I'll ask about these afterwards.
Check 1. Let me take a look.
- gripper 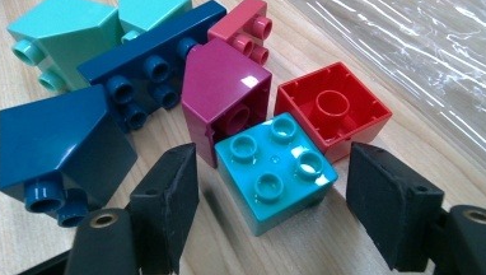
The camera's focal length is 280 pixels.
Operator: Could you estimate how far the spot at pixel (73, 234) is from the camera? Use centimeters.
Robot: 9.8cm
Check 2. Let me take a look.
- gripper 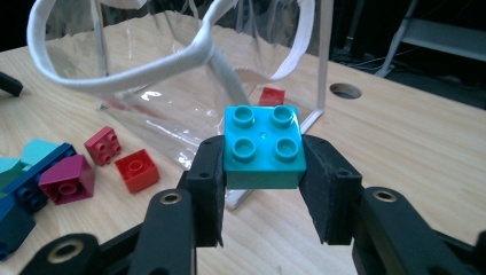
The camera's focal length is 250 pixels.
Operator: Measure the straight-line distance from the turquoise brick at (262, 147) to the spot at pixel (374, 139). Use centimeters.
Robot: 26.3cm
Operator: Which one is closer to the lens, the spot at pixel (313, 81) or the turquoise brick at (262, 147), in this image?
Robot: The turquoise brick at (262, 147)
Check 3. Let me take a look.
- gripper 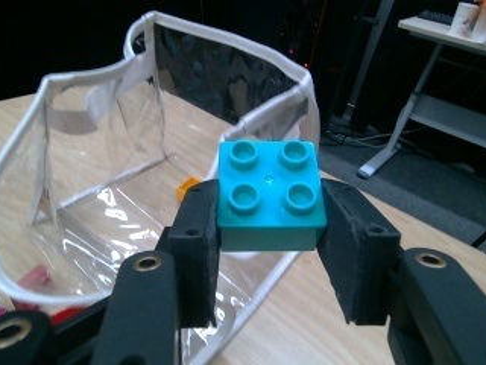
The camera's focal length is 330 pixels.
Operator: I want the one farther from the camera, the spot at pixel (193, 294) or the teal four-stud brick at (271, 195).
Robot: The teal four-stud brick at (271, 195)
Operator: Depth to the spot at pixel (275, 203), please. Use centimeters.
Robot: 9.6cm
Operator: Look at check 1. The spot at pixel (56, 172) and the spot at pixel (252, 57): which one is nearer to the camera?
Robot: The spot at pixel (56, 172)
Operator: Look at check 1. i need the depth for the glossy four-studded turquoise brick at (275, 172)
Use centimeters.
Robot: 9.1cm
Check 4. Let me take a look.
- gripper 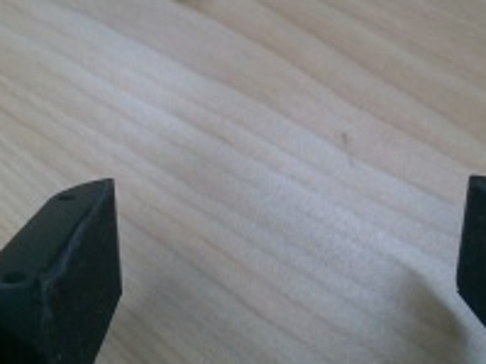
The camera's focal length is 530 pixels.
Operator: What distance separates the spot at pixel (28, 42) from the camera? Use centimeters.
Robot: 14.5cm
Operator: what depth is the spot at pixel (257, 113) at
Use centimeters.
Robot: 13.3cm
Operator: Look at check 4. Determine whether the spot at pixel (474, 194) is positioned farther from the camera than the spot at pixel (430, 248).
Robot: No
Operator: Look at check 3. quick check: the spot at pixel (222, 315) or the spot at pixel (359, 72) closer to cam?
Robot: The spot at pixel (222, 315)
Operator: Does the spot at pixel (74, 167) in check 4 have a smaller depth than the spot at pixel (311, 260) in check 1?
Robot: No
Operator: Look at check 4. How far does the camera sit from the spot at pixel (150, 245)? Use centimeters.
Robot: 11.5cm
